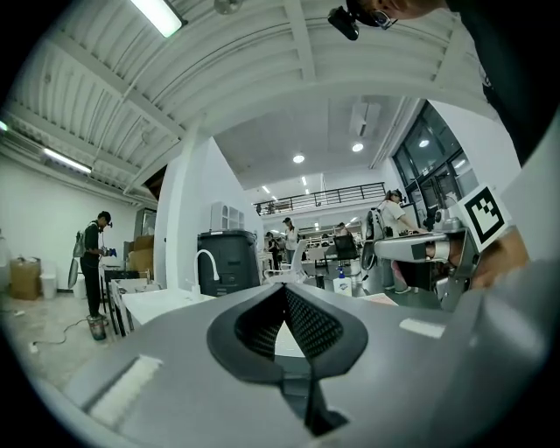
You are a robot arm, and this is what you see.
Operator: Which one is closer up, point (251,227) or point (240,136)?
Robot: point (251,227)
Operator: Need depth of point (246,160) from the camera. I need it in metres.
Robot: 6.31
Operator: Depth reading at point (259,138) (metres)?
Robot: 5.11
Operator: Let me check the distance from point (334,175) to point (240,136). I need it in metres.
Robot: 5.19
